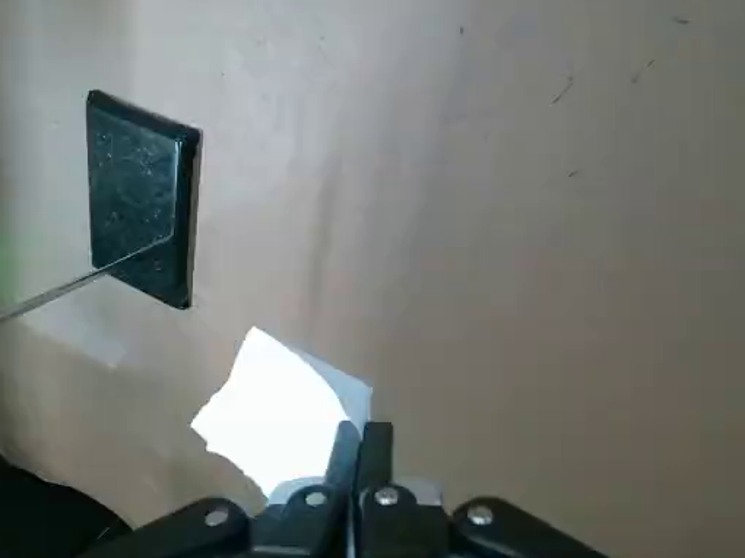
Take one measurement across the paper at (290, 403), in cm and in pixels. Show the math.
Physical span ~ 4.1 cm
Opposite edges: (246, 474), (318, 359)
Span in pixels = sqrt((318 - 246)**2 + (474 - 359)**2) = 136 px
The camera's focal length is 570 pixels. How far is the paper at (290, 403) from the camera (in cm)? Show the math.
Distance = focal length * physical span / span in pixels = 570 * 4.1 / 136 = 17.2 cm
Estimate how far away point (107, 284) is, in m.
0.672
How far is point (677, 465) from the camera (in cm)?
46.8
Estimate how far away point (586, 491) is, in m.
0.513
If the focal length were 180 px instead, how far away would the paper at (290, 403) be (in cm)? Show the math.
Distance = focal length * physical span / span in pixels = 180 * 4.1 / 136 = 5.4 cm
